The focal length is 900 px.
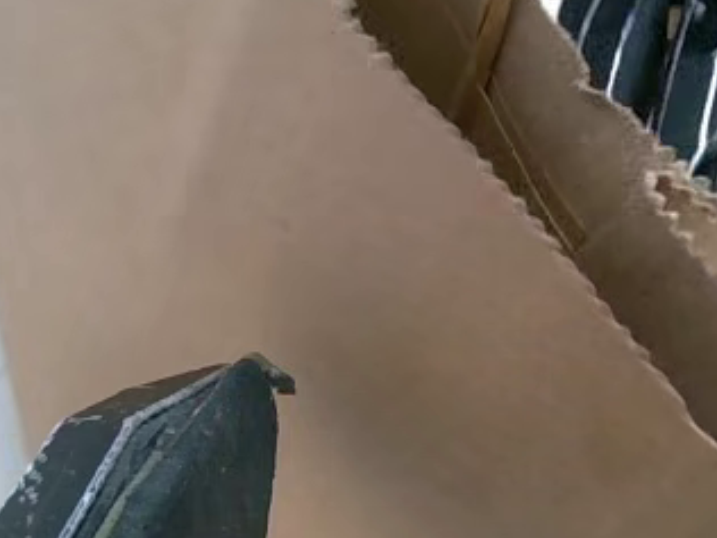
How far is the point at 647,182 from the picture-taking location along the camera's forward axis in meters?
0.077

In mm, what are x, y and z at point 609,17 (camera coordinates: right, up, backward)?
(36, 36, -127)

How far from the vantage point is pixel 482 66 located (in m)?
0.087

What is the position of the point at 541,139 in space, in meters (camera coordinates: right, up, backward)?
(0.017, 0.012, -0.084)

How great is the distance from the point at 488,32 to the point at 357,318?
3.2cm

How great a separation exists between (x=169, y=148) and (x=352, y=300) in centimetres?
3.4

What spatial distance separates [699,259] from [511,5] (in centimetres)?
2.9

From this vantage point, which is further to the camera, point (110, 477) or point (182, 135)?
point (182, 135)

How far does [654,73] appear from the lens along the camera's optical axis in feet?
0.409

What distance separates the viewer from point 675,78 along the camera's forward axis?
0.389 feet

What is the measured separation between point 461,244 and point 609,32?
0.190ft

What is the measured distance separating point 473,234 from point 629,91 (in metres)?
0.050

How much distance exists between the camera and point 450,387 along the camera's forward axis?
0.293ft

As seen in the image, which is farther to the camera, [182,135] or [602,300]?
[182,135]

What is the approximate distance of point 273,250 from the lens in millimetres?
103

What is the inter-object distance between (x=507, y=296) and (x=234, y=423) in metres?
0.028

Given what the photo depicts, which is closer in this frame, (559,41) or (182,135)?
(559,41)

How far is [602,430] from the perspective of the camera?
3.11 inches

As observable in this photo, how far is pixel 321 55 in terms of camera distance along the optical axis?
0.292 ft

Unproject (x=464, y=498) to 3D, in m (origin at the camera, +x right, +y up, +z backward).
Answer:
(0.011, -0.024, -0.092)

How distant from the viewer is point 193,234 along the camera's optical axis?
11.5cm
